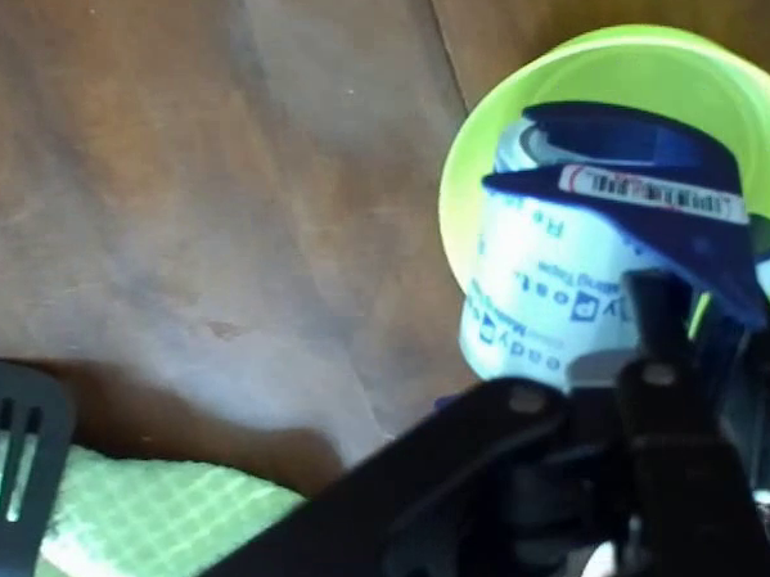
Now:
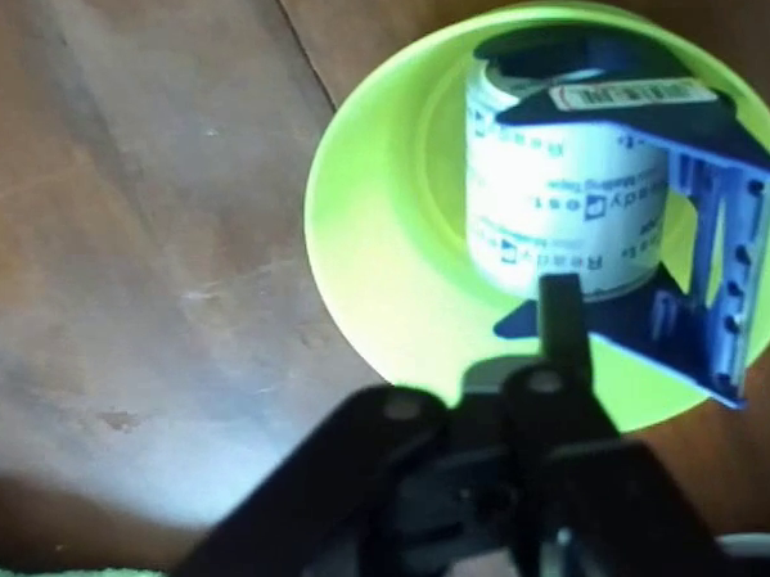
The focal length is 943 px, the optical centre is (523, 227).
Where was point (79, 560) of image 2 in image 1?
[162, 451]
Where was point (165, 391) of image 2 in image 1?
[266, 307]
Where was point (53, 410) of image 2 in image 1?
[166, 315]
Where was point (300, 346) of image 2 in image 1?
[392, 280]
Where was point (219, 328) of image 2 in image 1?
[323, 257]
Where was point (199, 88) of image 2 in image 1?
[347, 54]
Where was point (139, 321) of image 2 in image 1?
[256, 245]
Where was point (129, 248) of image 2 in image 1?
[260, 181]
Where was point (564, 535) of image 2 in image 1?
on the gripper
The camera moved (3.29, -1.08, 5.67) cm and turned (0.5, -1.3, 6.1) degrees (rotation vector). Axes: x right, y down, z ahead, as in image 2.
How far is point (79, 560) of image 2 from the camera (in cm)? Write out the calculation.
Match in image 1: (162, 451)
Lens distortion: small
With the camera's turn undone = (162, 451) rotated by (-0.5, 1.3, -6.1) degrees = (212, 494)
Shift in x = 212 - 79 = 133 px
Pixels from centre = 212 - 523 = -311 px
Depth = (focal length * move right - pixels from centre * move ahead) / shift = (943 * 3.29 - (-311) * 5.67) / 133 = (3102.47 - (-1763.37)) / 133 = 4865.84 / 133 = 36.6 cm
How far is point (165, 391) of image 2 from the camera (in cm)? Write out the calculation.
Match in image 1: (266, 307)
Lens distortion: small
With the camera's turn undone = (266, 307) rotated by (-0.5, 1.3, -6.1) degrees = (299, 340)
Shift in x = 299 - 165 = 134 px
Pixels from centre = 299 - 523 = -224 px
Depth = (focal length * move right - pixels from centre * move ahead) / shift = (943 * 3.29 - (-224) * 5.67) / 134 = (3102.47 - (-1270.08)) / 134 = 4372.55 / 134 = 32.6 cm
